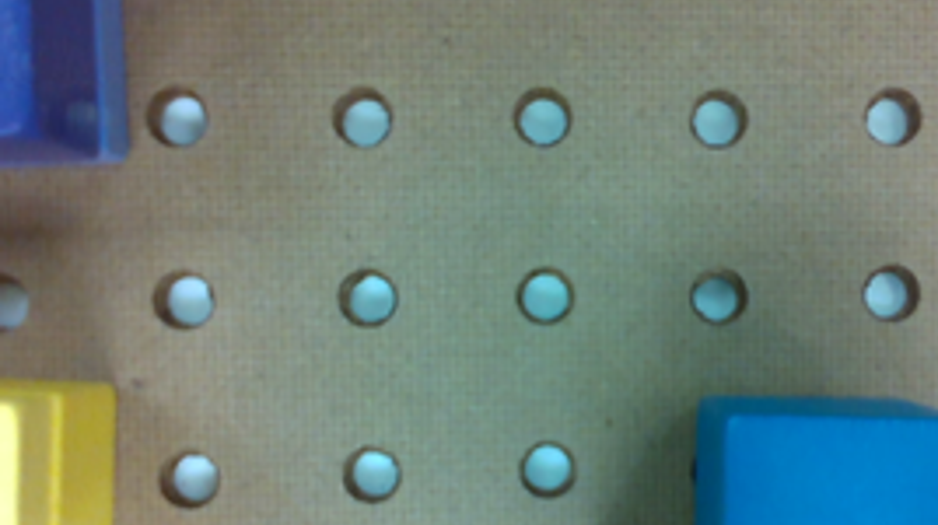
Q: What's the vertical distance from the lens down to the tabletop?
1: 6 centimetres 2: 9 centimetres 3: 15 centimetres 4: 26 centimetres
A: 3: 15 centimetres
